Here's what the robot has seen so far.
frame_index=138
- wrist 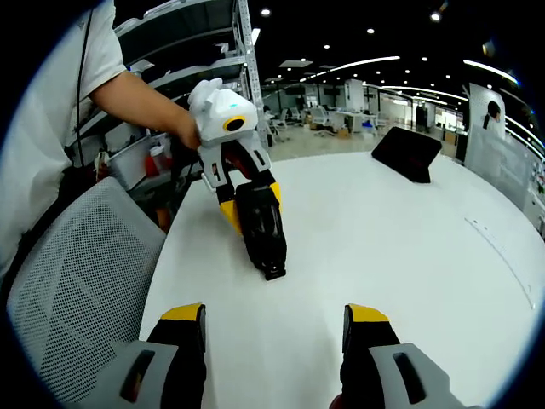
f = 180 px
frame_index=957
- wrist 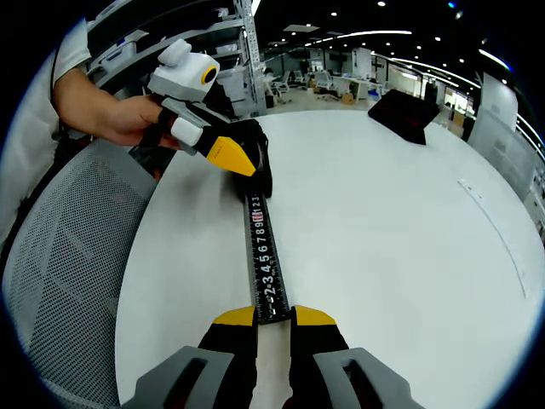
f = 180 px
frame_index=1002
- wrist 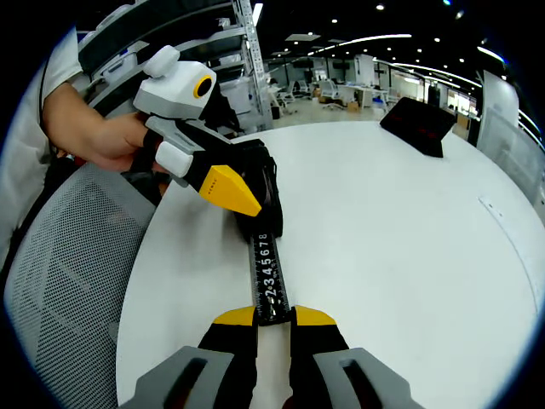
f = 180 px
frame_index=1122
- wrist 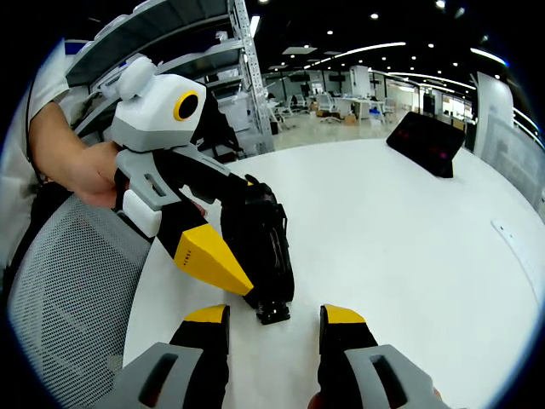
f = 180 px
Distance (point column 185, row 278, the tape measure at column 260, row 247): 11.7 cm
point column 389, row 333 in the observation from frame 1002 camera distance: 9.5 cm
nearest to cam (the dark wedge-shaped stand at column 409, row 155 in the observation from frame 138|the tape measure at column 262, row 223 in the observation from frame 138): The tape measure
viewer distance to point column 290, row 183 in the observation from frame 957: 22.9 cm
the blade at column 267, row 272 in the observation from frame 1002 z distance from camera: 13.6 cm
